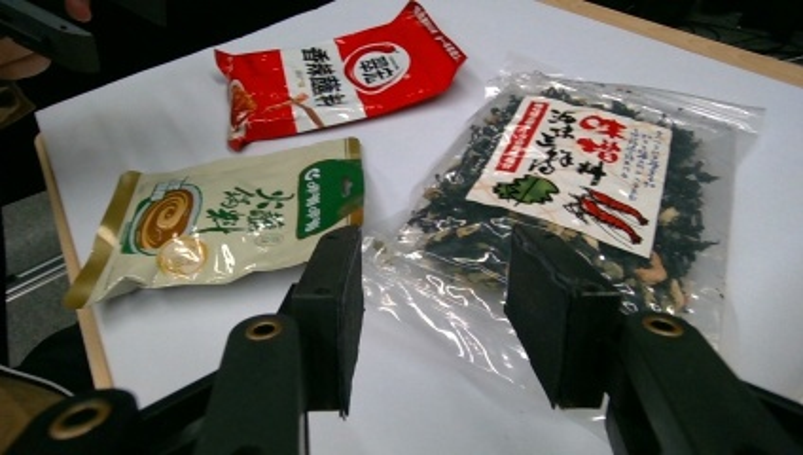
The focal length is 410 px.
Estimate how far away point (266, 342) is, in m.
0.064
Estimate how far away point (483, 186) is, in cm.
24.7
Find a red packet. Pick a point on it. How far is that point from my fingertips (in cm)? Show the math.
Where the fingertips would meet: at (433, 251), depth ≈ 11.2 cm
Red packet: at (332, 82), depth ≈ 37.8 cm
Ahead = object depth - fingertip depth = 37.8 - 11.2 = 26.6 cm
Right of the fingertips ≈ -7.2 cm
Down from the fingertips ≈ -14.0 cm
Distance = √(ahead² + right² + down²) = √(26.6² + (-7.2)² + (-14.0)²) = 30.9 cm
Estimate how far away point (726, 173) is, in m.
0.256
